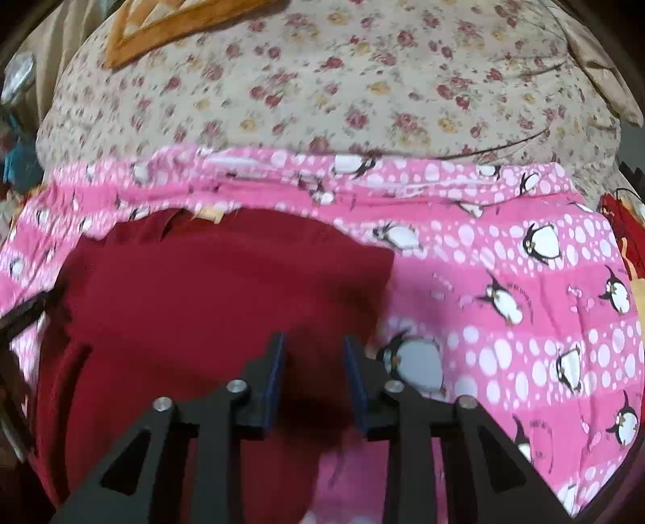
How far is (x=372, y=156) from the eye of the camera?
26.2 cm

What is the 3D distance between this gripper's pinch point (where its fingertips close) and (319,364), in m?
0.020

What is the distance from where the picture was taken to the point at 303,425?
0.125 m

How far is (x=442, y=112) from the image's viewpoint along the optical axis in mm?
235

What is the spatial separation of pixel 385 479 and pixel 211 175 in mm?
365

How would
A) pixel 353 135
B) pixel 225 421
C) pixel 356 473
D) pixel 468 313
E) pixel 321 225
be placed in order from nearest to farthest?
pixel 225 421, pixel 356 473, pixel 468 313, pixel 321 225, pixel 353 135

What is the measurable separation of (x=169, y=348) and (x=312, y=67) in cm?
36.9

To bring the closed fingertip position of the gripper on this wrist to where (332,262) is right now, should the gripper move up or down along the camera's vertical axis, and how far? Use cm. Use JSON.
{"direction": "up", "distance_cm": 4.6}

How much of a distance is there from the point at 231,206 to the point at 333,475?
29.4cm

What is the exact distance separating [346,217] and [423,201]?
97 millimetres

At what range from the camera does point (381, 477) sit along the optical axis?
10.5cm

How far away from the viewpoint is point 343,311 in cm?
16.5

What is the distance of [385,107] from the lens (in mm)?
248

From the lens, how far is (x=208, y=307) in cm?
16.7

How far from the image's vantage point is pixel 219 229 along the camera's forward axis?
26.4 centimetres

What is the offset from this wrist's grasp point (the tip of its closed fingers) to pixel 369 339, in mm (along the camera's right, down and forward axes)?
(40, 9, 37)

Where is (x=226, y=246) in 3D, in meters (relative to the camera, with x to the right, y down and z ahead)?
(-0.072, -0.024, 0.200)

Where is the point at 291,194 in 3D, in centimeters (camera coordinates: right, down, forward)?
(-2.4, -9.8, 28.5)

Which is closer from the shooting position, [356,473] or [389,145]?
[356,473]

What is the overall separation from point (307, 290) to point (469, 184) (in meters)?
0.237

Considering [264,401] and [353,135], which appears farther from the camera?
[353,135]

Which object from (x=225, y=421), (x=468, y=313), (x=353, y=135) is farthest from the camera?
(x=353, y=135)

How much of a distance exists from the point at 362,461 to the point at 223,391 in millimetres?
101

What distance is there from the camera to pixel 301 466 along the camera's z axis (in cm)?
11.3

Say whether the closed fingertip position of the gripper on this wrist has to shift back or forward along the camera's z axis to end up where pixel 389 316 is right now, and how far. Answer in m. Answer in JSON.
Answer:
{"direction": "forward", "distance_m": 0.047}

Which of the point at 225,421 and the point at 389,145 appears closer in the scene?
the point at 225,421

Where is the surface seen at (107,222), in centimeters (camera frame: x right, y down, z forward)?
(-36.7, -9.5, 32.4)
